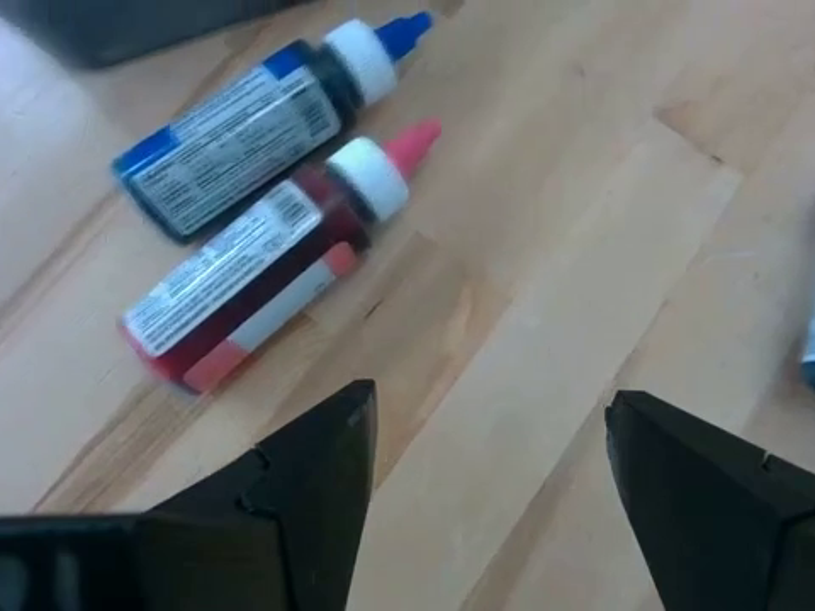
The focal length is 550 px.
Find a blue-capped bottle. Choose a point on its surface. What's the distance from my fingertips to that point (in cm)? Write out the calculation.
Where the fingertips would meet: pixel (497, 407), depth: about 11.0 cm
Blue-capped bottle: pixel (209, 160), depth: about 17.1 cm
Ahead = object depth - fingertip depth = 17.1 - 11.0 = 6.1 cm
Right of the fingertips: about -8.4 cm
Down from the fingertips: about -6.6 cm
Distance = sqrt(ahead^2 + right^2 + down^2) = sqrt(6.1^2 + (-8.4)^2 + (-6.6)^2) = 12.3 cm
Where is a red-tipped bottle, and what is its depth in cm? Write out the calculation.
Location: (292, 245)
Edge pixels: (149, 366), (436, 122)
Size in the image = sqrt((436 - 149)^2 + (366 - 122)^2) = 377 px
Real size: about 12.0 cm
Depth = focal length * real size / size in the image = 550 * 12.0 / 377 = 17.5 cm
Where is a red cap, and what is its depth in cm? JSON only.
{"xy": [410, 146], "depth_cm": 18.5}
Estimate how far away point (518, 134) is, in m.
0.21
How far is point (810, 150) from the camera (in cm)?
21.2
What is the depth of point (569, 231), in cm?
20.3
